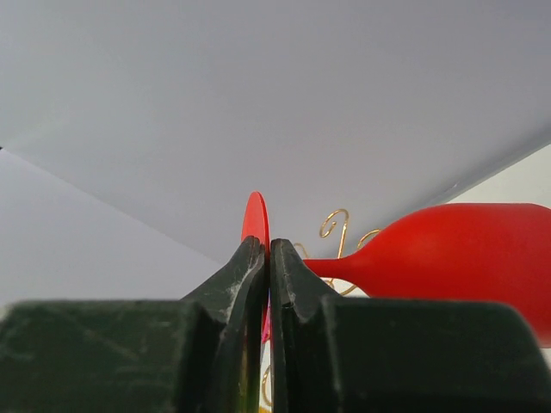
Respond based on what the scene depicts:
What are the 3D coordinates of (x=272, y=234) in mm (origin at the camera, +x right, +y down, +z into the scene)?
(-2, 91, 1012)

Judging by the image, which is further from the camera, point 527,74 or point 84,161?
point 84,161

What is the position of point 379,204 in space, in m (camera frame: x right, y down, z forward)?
(0.272, 0.001, 0.867)

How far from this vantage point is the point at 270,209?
937 millimetres

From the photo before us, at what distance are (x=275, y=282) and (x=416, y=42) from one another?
63.3cm

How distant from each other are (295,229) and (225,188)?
0.237 meters

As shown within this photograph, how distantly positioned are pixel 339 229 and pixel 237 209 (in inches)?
11.56

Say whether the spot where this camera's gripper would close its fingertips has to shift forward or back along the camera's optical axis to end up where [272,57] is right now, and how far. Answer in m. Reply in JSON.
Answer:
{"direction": "forward", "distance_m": 0.492}

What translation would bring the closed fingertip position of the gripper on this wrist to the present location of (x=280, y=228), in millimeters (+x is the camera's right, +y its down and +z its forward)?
(23, 52, 839)

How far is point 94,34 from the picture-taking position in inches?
25.66

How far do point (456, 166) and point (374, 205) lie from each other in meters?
0.210

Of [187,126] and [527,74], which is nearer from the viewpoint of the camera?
[527,74]

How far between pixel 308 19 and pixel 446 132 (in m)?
0.365

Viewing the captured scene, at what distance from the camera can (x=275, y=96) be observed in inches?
27.49

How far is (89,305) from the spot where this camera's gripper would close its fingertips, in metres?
0.117

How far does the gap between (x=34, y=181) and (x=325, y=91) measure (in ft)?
2.695

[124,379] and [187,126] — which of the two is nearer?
[124,379]

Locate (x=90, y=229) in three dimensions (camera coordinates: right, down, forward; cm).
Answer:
(-52.0, 7.2, 95.6)

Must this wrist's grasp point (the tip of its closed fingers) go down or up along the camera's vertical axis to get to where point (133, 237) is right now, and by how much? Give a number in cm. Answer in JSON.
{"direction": "down", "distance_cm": 8.2}

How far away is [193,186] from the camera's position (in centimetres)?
91.6

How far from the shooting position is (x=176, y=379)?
0.029m

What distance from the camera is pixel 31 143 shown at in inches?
34.92

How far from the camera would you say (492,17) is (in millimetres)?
546

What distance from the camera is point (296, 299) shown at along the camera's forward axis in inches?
3.14

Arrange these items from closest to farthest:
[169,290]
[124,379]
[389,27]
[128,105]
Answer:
[124,379] < [389,27] < [128,105] < [169,290]

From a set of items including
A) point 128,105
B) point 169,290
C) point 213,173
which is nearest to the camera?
point 128,105

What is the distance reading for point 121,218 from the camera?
1032 millimetres
